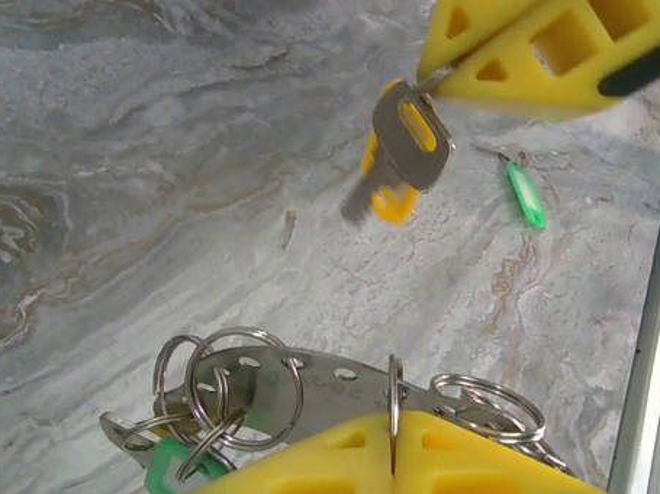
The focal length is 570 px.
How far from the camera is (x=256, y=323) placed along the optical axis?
0.258 metres

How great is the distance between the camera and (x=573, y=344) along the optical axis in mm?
299

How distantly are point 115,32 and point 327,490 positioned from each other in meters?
0.317

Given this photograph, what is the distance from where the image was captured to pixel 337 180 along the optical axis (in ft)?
1.026

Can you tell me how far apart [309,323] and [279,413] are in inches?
6.12

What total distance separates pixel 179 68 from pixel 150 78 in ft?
0.060

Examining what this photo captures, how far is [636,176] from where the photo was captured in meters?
0.391

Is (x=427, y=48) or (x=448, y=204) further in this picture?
(x=448, y=204)

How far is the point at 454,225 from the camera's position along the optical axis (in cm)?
32.0

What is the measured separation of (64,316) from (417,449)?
20.0 cm

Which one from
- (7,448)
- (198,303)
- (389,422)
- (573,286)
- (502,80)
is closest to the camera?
(389,422)

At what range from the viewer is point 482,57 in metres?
0.113

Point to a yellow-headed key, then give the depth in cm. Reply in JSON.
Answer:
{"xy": [408, 145], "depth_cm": 13.4}

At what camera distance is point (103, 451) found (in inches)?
8.54

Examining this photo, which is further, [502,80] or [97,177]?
[97,177]

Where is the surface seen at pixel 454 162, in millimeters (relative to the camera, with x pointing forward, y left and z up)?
(345, -77, 52)

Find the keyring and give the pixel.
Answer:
(290,384)

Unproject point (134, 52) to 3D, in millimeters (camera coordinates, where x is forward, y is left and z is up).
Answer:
(321, 108, 108)

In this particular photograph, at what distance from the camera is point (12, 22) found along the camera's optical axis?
30.9 centimetres
